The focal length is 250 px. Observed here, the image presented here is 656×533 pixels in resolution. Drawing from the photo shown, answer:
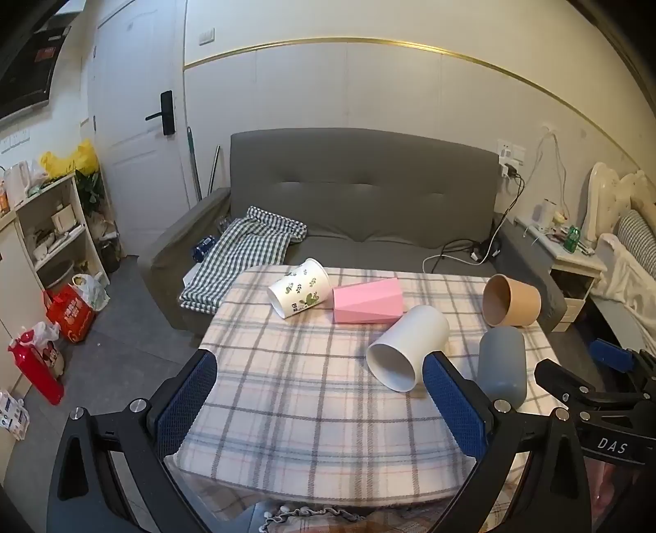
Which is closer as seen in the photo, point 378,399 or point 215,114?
point 378,399

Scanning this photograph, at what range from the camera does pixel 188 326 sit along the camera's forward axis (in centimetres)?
79.0

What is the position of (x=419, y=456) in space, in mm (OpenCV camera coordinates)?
(107, 186, 203)

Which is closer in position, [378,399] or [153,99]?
[378,399]

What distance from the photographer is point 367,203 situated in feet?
3.12

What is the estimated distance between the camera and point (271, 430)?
0.775ft

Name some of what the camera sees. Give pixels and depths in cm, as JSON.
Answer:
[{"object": "brown paper cup", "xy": [511, 301], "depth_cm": 30.0}, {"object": "plain white cup", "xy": [406, 348], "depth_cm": 24.7}, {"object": "grey cup", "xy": [502, 365], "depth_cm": 22.3}, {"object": "plaid-covered table", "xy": [287, 393], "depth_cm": 27.5}, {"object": "pink faceted cup", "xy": [367, 301], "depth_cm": 33.7}, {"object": "checked cloth", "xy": [241, 253], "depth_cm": 82.2}]

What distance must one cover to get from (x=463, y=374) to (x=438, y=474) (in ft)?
0.48

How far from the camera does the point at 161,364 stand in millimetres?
866

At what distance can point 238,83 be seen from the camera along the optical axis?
2.736 feet

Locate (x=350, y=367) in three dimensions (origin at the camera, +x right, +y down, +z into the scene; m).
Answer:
(0.041, 0.111, 0.308)

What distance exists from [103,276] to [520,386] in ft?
6.47

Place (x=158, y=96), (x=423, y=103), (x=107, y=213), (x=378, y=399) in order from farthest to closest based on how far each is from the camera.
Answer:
(x=107, y=213), (x=158, y=96), (x=423, y=103), (x=378, y=399)

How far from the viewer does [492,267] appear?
85.8 cm

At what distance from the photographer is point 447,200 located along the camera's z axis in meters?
0.88

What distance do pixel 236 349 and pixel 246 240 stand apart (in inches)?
24.37

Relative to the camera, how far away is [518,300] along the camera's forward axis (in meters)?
0.30

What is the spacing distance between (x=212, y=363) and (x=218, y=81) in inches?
50.07
